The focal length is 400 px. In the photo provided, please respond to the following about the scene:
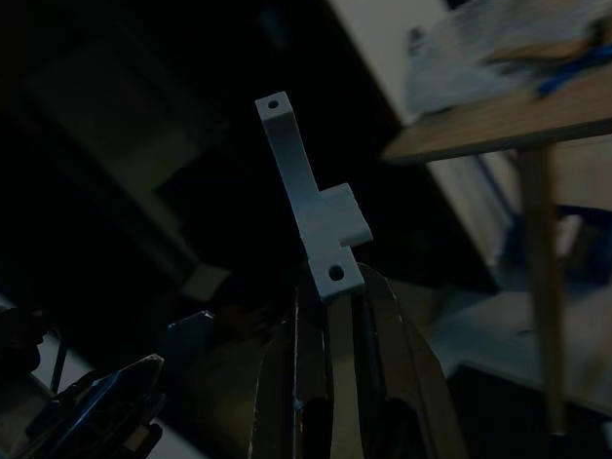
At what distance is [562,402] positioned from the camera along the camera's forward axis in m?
0.801

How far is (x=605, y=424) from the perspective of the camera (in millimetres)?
813

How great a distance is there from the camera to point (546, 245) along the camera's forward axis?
60.3 centimetres

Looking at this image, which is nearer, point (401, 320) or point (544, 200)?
point (401, 320)

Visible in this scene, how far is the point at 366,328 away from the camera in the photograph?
0.266ft

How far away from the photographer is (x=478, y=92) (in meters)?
0.505

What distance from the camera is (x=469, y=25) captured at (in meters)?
0.524

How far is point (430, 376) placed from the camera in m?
0.072

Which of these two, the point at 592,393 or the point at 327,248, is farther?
the point at 592,393

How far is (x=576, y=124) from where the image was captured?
346mm

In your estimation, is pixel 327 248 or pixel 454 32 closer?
pixel 327 248

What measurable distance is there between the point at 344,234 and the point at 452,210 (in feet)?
3.634

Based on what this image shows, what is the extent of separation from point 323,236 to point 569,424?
1.019 meters

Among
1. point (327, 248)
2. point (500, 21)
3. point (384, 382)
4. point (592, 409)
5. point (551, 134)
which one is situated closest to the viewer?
point (384, 382)

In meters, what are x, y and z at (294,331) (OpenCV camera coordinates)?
(-0.002, 0.021, 0.083)

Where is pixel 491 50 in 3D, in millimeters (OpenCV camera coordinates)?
(246, -238, 523)

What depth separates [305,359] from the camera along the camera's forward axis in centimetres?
7.6

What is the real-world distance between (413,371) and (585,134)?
0.376 meters

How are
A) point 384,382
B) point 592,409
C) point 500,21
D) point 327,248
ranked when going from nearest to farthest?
point 384,382, point 327,248, point 500,21, point 592,409

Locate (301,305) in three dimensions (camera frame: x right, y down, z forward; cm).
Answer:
(-0.1, 1.7, 8.8)

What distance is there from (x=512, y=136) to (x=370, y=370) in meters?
0.400

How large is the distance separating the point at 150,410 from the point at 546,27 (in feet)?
1.886

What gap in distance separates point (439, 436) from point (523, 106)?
457 millimetres
